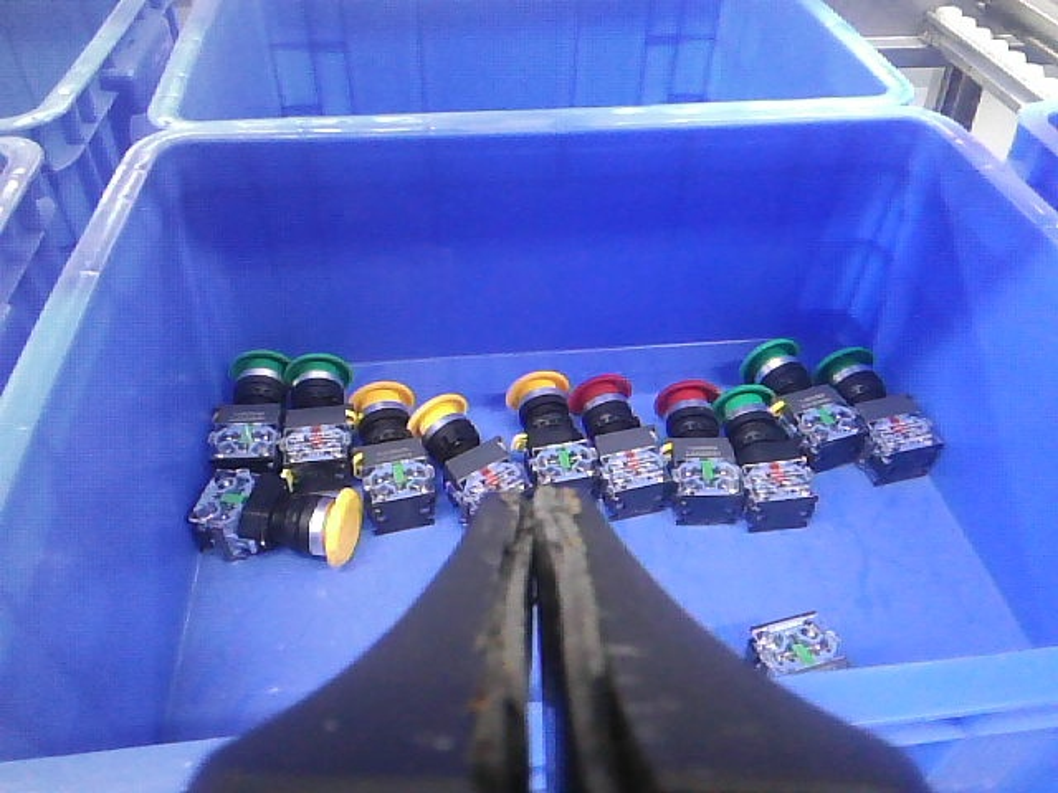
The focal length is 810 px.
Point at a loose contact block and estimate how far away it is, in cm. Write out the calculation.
Location: (799, 646)
Endpoints: (751, 651), (838, 637)
Span in the image = √((838 − 751)² + (651 − 637)²) = 88 px
Actual span ≈ 3.9 cm
Distance = focal length × actual span ÷ span in the image = 810 × 3.9 ÷ 88 = 35.9 cm
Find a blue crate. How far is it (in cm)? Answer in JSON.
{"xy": [100, 298], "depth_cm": 32.0}
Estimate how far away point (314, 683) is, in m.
0.366
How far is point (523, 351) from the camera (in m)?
0.528
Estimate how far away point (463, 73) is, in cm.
71.6
